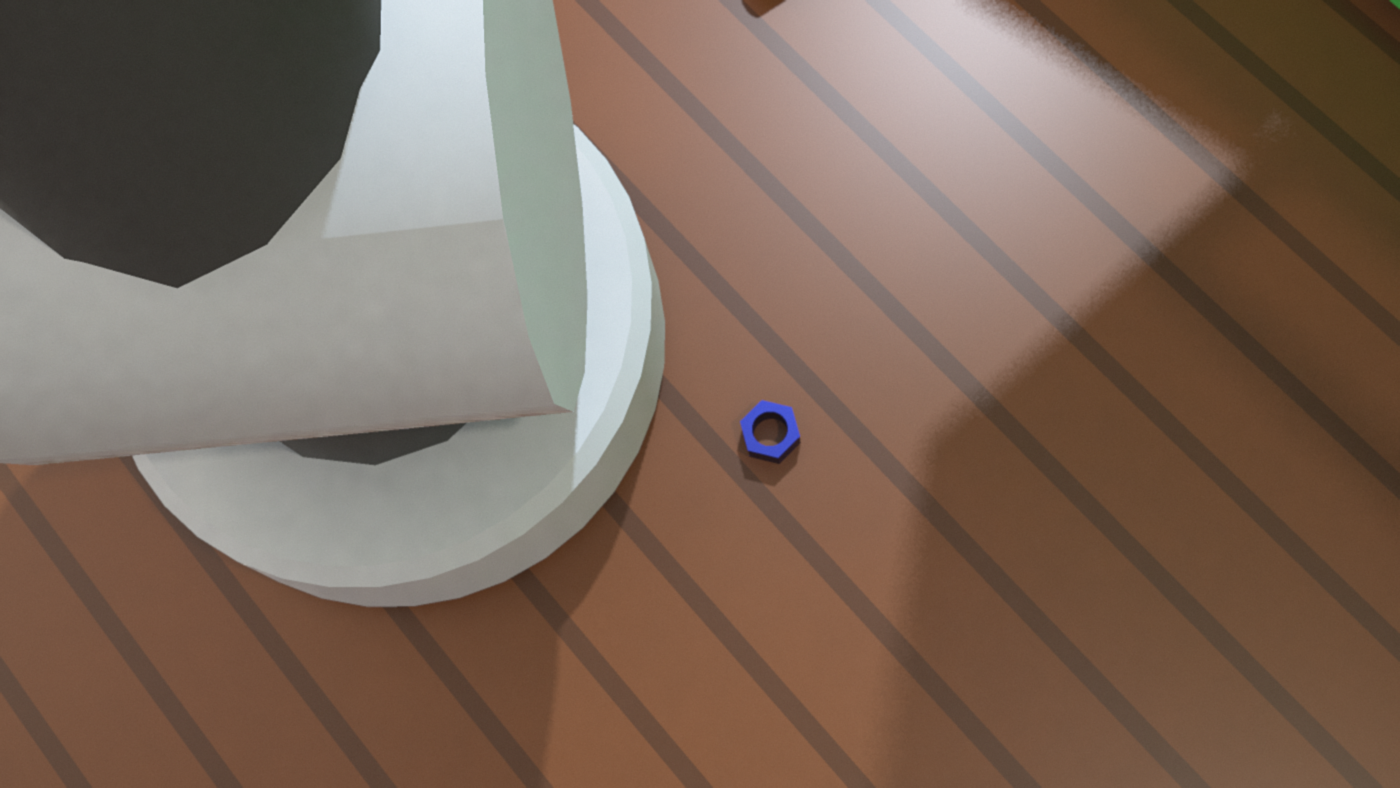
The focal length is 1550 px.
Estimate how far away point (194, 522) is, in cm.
34.9
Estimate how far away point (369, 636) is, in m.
0.372
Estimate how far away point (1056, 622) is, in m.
0.358
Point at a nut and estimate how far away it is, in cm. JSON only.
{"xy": [761, 415], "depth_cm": 37.3}
